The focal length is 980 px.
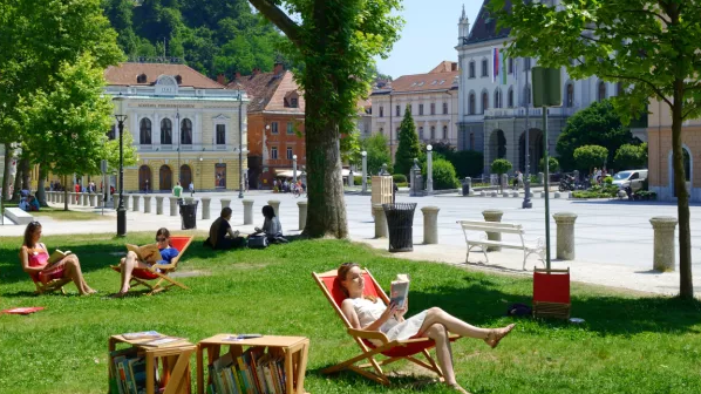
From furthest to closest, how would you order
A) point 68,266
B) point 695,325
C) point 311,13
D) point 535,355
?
point 311,13
point 68,266
point 695,325
point 535,355

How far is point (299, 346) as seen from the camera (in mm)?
6823

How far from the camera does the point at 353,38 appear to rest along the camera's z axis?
20.3 meters

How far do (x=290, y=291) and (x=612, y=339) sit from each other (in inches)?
195

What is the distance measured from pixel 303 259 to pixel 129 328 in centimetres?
772

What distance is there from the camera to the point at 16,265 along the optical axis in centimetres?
1726

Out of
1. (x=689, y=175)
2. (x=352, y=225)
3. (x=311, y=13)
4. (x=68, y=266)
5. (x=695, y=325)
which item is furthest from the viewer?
(x=689, y=175)

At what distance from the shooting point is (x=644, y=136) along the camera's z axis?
5838cm

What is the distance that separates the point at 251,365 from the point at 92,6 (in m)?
44.7

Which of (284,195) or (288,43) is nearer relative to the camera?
(288,43)

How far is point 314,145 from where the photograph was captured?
2073cm

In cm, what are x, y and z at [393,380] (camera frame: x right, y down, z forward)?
(33, 142, 761)

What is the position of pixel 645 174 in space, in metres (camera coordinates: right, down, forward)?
(17.18, -1.35, 57.87)

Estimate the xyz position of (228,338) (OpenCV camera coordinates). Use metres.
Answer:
(-0.89, 1.03, 7.09)

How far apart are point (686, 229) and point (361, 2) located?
10.6 m

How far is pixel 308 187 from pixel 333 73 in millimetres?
2607

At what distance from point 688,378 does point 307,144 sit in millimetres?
14020

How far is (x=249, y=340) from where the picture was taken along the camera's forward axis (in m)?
6.96

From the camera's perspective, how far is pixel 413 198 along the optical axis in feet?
199

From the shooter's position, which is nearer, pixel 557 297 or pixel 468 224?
pixel 557 297

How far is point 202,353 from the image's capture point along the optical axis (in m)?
7.05

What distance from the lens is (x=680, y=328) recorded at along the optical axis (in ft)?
32.7

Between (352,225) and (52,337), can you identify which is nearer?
(52,337)
